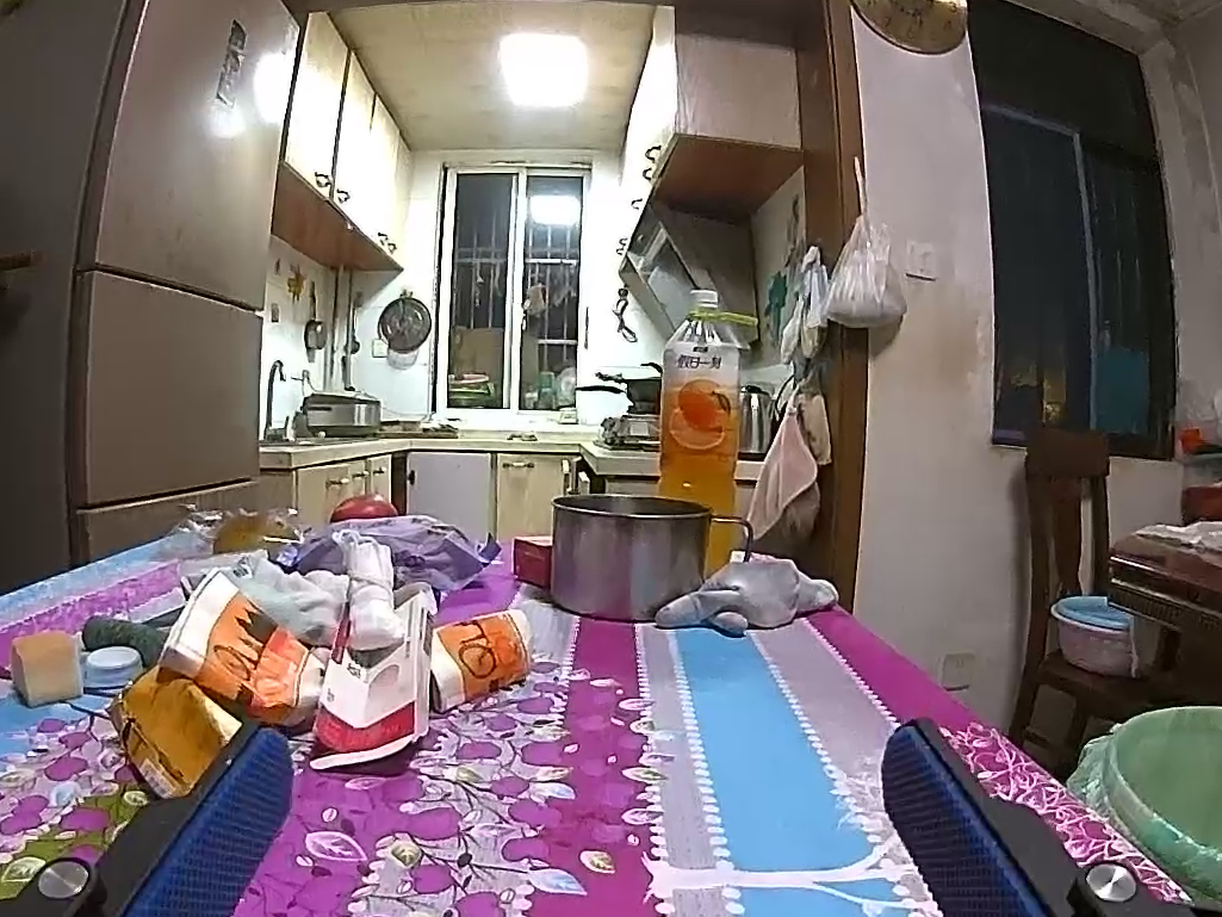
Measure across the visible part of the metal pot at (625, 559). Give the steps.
True size ≈ 12.7 cm
Edges: (552, 553), (703, 563)
Apparent size = √((703 - 552)² + (563 - 553)²) = 151 px
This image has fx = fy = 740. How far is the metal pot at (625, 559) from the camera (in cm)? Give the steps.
Depth = focal length · true size / apparent size = 740 · 12.7 / 151 = 62.2 cm
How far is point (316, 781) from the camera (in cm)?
29.1
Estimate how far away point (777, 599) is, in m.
0.583
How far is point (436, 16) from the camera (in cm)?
215.3
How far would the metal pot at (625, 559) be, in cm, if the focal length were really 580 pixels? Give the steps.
Depth = focal length · true size / apparent size = 580 · 12.7 / 151 = 48.8 cm
